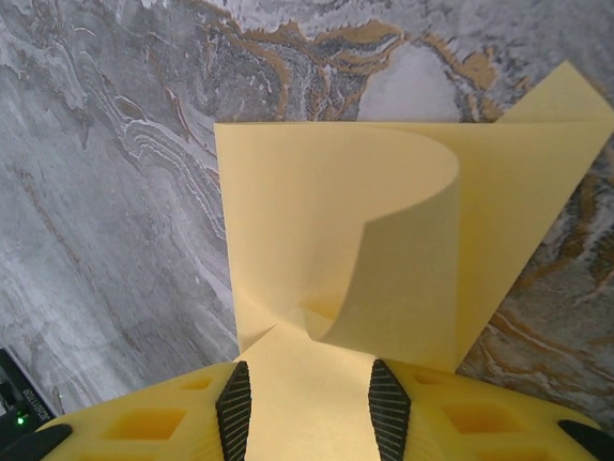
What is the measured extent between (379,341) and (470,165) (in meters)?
0.045

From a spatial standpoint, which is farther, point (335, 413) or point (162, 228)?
point (162, 228)

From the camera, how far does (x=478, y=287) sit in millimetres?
73

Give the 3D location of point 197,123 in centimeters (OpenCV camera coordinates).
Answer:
(-2.9, -2.8, 10.9)

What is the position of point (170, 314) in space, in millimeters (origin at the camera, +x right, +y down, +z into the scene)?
(-50, 31, 154)

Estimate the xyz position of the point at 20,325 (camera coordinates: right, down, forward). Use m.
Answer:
(-0.229, 0.076, 0.335)

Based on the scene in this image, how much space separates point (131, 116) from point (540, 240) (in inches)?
4.64

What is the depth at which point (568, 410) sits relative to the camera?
0.217ft

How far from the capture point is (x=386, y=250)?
8.4cm

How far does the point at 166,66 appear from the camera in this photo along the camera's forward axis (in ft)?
0.362

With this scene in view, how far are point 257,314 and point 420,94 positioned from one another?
7.6 cm

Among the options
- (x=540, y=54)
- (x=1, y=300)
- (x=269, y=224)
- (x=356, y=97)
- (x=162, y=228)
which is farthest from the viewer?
(x=1, y=300)

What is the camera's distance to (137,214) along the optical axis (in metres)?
0.146

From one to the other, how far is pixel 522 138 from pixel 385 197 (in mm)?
27

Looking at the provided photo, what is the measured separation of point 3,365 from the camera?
1.335ft

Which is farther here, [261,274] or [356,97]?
[261,274]

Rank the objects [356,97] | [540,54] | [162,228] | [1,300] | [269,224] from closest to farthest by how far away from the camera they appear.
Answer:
[540,54] < [356,97] < [269,224] < [162,228] < [1,300]

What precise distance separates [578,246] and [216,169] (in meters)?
0.082

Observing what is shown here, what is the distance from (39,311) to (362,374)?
0.268m

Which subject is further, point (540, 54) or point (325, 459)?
point (325, 459)

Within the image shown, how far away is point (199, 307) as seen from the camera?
0.453 feet

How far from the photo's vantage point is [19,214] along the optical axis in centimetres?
24.2

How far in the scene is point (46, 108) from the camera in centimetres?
17.0
